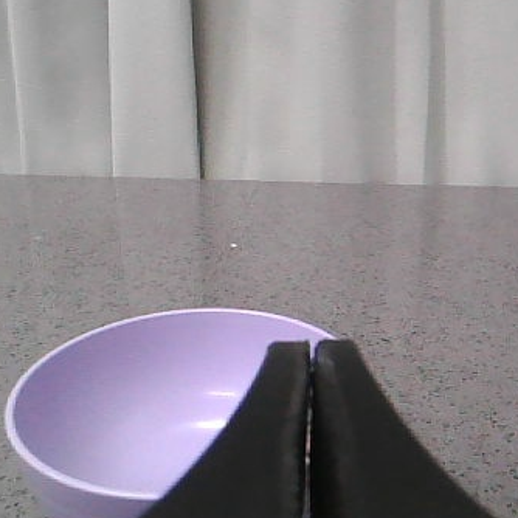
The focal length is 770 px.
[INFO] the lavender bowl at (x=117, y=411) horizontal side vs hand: Left
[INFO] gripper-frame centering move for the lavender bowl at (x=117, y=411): Left by 82 millimeters, down by 129 millimeters
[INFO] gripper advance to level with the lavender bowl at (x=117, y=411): 175 millimeters
